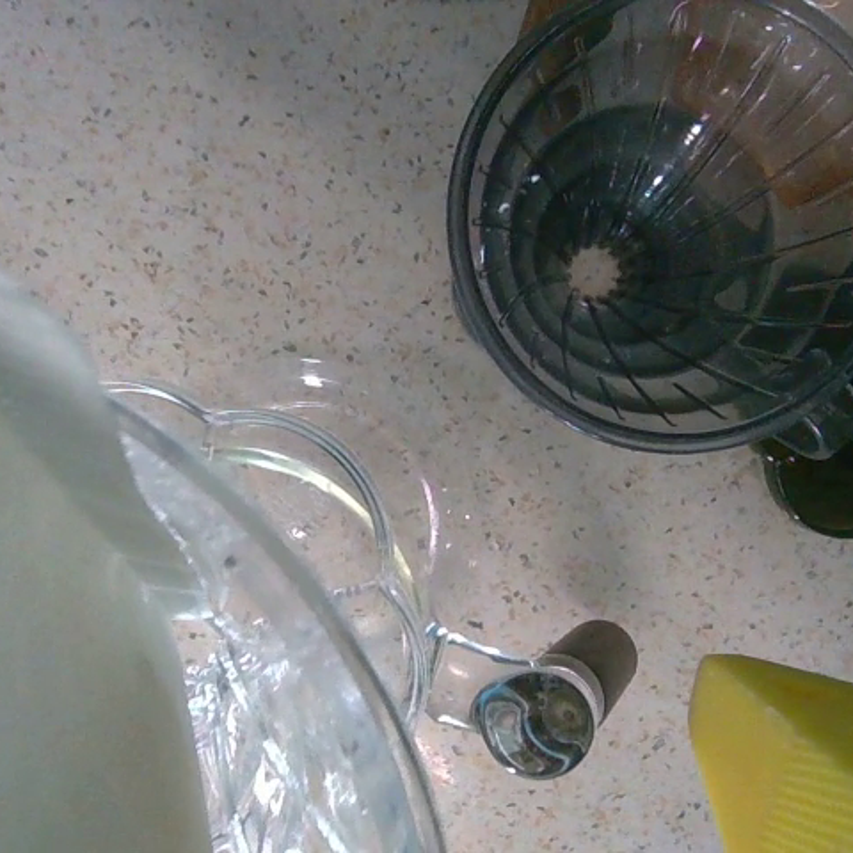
Q: Find the gripper displacement, left-right and up-down in the camera view, that aligns it with the spare grey dripper seen at (677, 231). Round it.
A: Right by 8 cm / up by 3 cm
Q: Determine if the end effector, advanced 20 cm along its pointing direction, would still be short of the spare grey dripper seen at (677, 231). Return a boolean.
A: False
